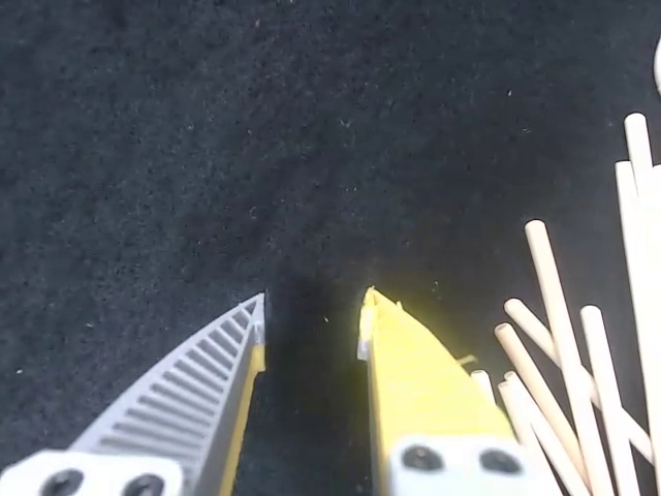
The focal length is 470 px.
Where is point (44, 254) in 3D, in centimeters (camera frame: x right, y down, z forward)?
(-7.9, 0.4, 13.6)

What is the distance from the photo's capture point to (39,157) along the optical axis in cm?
13.7

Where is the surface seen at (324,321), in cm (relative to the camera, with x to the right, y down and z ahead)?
(0.2, 2.4, 14.3)

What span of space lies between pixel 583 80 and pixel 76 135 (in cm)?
15.9

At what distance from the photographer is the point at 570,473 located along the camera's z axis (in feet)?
0.477

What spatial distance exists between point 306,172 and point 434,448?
8.9cm

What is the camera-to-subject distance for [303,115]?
14.4 centimetres

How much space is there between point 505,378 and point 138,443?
0.112 metres

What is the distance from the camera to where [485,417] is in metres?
0.087

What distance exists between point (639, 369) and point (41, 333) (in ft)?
0.602

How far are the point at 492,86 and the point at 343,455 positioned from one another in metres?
0.124

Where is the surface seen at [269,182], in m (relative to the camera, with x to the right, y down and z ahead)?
(-0.015, -0.018, 0.143)

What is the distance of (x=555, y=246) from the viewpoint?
0.493 ft

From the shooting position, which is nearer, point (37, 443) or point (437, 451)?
point (437, 451)

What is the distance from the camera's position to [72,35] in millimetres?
138

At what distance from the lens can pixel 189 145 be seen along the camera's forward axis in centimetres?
14.1

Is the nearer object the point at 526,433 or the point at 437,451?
the point at 437,451

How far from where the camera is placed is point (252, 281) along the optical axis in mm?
141

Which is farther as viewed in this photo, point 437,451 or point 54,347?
point 54,347

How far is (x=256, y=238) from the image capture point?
14.2 centimetres

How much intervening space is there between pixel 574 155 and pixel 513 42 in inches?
1.62
